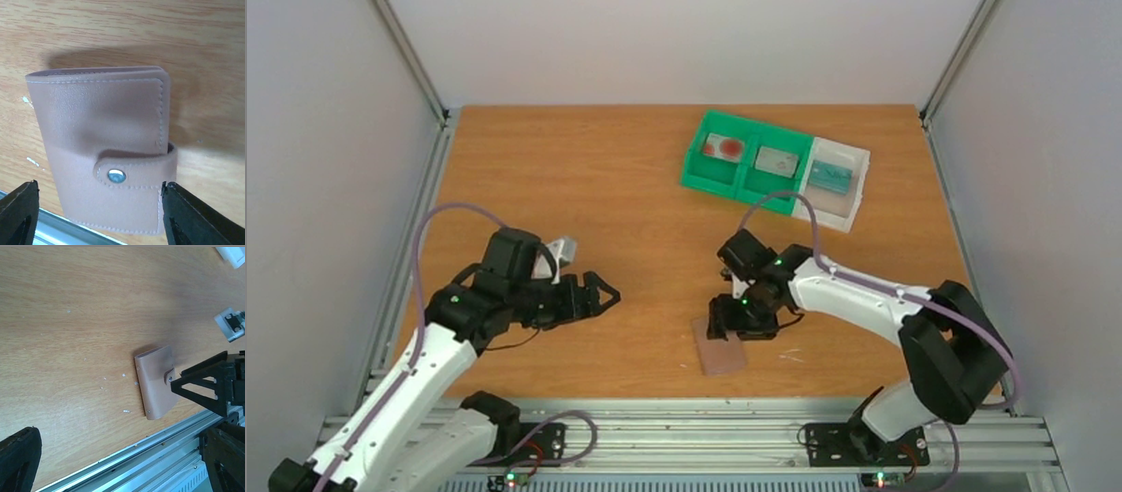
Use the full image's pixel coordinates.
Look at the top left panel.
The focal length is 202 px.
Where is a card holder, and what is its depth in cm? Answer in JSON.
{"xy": [105, 148], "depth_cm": 10.3}
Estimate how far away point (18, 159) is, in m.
0.173
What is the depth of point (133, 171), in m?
0.101
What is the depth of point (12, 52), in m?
0.127
